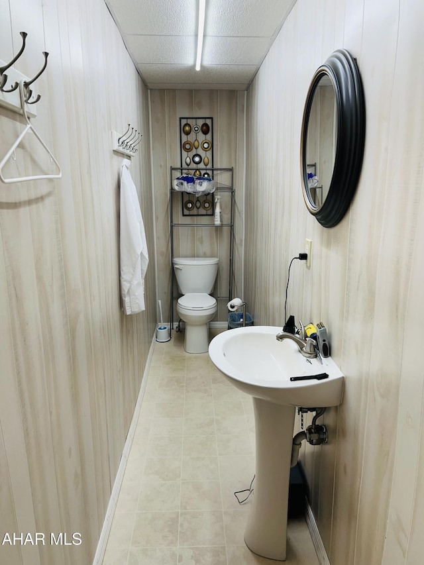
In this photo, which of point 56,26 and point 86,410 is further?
point 86,410

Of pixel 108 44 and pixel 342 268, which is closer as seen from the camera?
pixel 342 268

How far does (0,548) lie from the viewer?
0.82 meters

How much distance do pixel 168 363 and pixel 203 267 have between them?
99cm

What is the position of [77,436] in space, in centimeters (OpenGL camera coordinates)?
(-47, -54, -138)

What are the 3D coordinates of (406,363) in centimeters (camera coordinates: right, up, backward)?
(47, -20, -95)

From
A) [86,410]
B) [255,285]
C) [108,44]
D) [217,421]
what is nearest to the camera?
[86,410]

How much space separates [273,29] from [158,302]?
265 centimetres

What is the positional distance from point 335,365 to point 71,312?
97 cm

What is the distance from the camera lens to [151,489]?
2.03 metres

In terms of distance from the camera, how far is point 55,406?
46.0 inches

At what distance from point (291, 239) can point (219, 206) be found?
189 cm

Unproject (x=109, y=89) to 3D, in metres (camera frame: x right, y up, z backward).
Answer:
(-0.52, 0.99, -2.00)

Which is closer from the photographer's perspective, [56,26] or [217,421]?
[56,26]

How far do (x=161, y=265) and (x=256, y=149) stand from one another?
60.2 inches

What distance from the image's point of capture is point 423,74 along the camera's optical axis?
0.87 m

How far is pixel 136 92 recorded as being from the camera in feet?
9.67

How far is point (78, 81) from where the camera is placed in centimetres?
146

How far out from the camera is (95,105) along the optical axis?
5.60 ft

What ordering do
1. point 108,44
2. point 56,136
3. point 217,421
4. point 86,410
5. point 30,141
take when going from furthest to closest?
point 217,421
point 108,44
point 86,410
point 56,136
point 30,141

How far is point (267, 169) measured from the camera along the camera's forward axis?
2723 millimetres

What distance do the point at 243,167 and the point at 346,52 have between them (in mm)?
2615

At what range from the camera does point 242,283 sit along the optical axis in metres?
4.14
